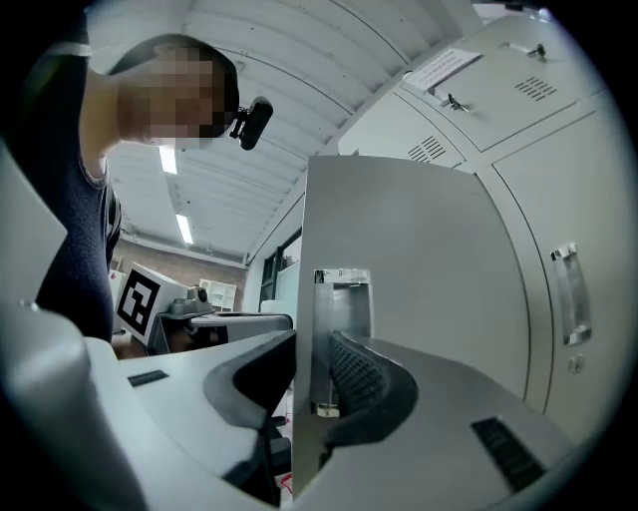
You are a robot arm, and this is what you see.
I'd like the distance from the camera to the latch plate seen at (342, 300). approx. 0.109 m
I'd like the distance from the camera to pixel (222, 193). approx. 2.031 m
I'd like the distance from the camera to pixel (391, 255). approx. 0.112 m
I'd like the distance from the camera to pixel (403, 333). approx. 0.099 m
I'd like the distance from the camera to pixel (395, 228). approx. 0.116 m
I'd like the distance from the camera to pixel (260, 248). approx. 3.255 m
